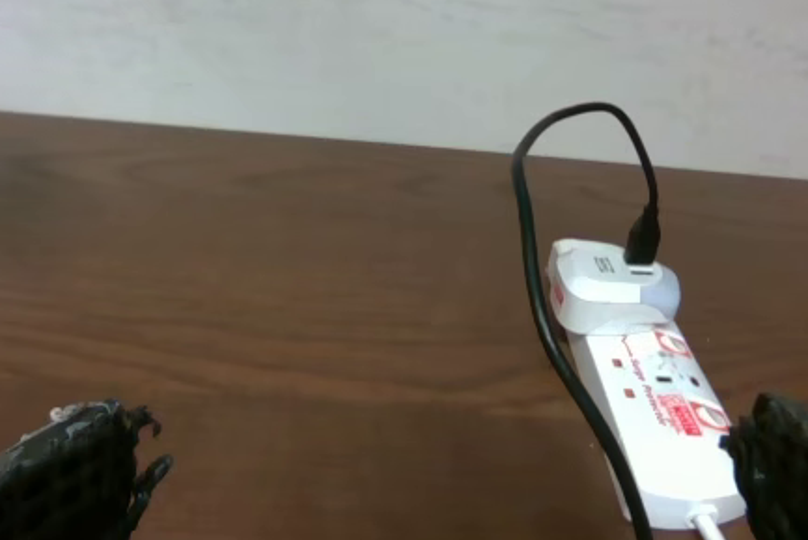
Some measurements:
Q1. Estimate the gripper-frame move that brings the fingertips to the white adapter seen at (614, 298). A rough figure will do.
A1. 10 cm right, 10 cm down and 22 cm forward

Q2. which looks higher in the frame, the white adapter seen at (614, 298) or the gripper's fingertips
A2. the white adapter seen at (614, 298)

